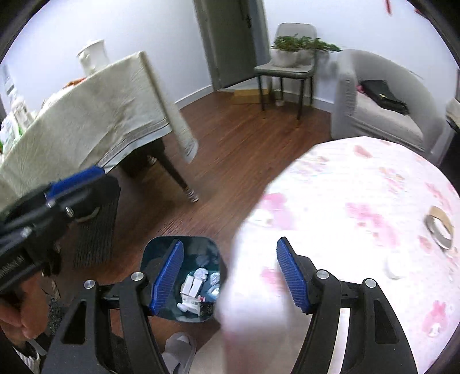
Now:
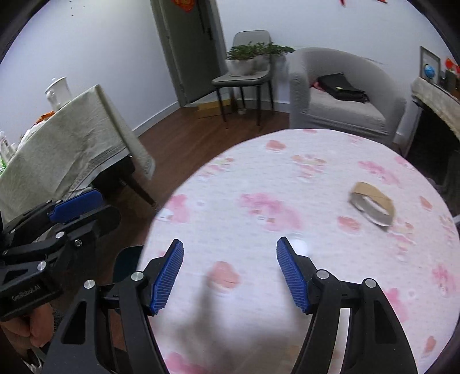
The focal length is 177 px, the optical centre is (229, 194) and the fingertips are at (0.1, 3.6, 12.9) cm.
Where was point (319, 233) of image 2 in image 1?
[408, 249]
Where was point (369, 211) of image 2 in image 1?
[436, 234]
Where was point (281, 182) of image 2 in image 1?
[377, 194]
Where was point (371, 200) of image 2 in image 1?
[442, 225]
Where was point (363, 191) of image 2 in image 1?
[437, 214]
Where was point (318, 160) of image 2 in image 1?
[398, 176]
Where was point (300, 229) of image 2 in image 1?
[396, 245]
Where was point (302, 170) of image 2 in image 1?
[389, 184]
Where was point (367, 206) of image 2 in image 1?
[435, 228]
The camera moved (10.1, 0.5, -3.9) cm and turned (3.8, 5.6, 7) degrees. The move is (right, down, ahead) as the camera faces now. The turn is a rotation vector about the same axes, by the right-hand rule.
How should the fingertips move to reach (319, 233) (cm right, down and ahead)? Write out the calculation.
Same point in image 1: (408, 249)
Lens distortion: too large to triangulate
Estimated depth: about 16.5 cm
Right of the camera: about 9.4 cm
Down from the camera: about 4.1 cm
Offset = (right, down, depth) - fingertips = (9.4, 4.1, 16.5) - (0.1, 3.6, 12.9) = (9.3, 0.5, 3.6) cm
If I closed now, would that point be between the fingertips? no
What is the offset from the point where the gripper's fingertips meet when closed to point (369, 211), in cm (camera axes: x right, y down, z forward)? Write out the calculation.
Same point in image 1: (436, 234)
Lens distortion: too large to triangulate
Estimated depth: about 15.8 cm
Right of the camera: about 16.4 cm
Down from the camera: about 2.1 cm
Offset = (right, down, depth) - fingertips = (16.4, 2.1, 15.8) - (0.1, 3.6, 12.9) = (16.3, -1.5, 2.9) cm
If I closed now, would that point be between the fingertips? no
